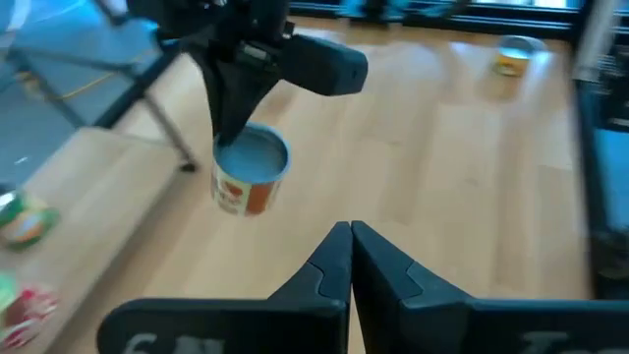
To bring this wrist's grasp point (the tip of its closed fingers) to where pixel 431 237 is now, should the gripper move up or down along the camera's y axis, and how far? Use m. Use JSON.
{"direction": "down", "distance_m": 0.050}

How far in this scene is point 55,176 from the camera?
0.45m

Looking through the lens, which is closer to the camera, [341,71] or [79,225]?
[341,71]

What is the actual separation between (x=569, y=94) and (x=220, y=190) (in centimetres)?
54.7

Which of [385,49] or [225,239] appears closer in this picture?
[225,239]

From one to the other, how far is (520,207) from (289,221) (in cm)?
29.1

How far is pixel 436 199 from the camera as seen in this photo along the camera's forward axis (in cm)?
41.2

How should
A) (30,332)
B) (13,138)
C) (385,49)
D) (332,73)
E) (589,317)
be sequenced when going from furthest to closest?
1. (13,138)
2. (385,49)
3. (30,332)
4. (332,73)
5. (589,317)

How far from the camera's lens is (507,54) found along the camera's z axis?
0.52 metres

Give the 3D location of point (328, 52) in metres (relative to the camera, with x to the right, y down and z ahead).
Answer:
(0.007, -0.075, 0.185)

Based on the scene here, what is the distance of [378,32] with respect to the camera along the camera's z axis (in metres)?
0.64

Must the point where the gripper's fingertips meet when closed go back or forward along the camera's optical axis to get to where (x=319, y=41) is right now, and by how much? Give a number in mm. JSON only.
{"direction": "forward", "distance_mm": 80}

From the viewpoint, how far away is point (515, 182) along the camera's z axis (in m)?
0.41

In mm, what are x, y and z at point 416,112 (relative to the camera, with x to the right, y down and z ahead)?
(157, -108, 505)

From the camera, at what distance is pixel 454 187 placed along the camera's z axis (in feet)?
1.38

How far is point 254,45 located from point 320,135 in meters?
0.28

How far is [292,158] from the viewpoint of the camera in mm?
477

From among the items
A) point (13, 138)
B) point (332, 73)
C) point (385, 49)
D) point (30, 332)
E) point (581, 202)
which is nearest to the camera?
point (332, 73)

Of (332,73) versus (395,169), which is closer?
(332,73)

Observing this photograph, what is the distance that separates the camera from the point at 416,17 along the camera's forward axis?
62.7 centimetres

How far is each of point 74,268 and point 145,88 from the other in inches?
14.79

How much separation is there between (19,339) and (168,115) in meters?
0.37

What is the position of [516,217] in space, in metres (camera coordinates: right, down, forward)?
(0.244, 0.046, 0.386)

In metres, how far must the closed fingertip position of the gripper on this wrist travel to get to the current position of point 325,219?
0.30

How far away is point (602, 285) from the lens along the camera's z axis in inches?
12.78

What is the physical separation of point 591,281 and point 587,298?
0.02m

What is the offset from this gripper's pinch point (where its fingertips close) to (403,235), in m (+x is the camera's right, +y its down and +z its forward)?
(0.095, 0.048, 0.279)
